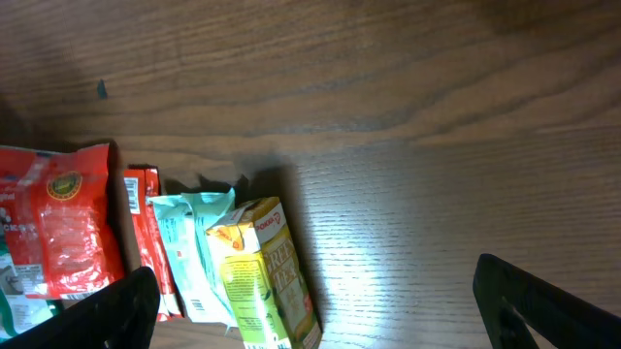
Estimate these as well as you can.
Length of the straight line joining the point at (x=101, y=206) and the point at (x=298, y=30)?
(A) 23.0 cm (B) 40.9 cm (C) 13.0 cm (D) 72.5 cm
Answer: A
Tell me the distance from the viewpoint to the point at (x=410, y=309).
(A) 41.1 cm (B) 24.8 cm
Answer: B
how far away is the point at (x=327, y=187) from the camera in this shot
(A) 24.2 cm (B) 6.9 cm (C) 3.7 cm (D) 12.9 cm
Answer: A
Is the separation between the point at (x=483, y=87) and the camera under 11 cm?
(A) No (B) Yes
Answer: A
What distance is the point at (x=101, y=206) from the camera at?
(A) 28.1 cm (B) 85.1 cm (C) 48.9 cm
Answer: A
